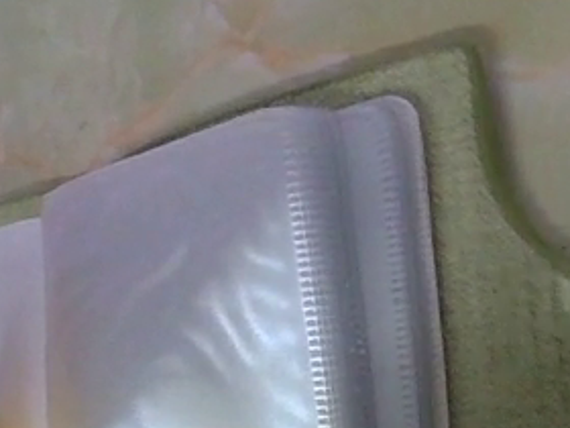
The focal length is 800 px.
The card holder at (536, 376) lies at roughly 8.6 cm from the camera.
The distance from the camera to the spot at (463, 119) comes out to 9.6 cm.
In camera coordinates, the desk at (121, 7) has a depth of 14.4 cm.
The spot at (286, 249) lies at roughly 10.1 cm from the camera.
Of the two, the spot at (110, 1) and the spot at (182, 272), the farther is the spot at (110, 1).
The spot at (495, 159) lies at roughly 9.2 cm from the camera.
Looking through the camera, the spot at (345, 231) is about 10.0 cm away.
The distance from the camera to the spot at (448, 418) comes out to 9.2 cm.
